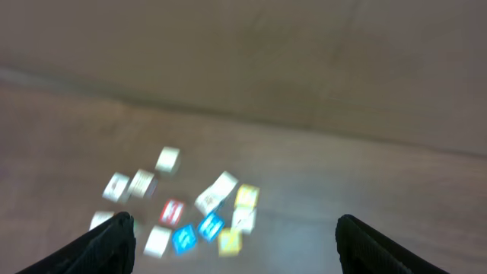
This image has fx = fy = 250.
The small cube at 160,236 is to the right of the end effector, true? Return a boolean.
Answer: False
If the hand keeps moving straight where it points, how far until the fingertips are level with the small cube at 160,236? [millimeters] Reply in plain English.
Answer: The approach depth from the fingertips to the small cube at 160,236 is about 198 millimeters.
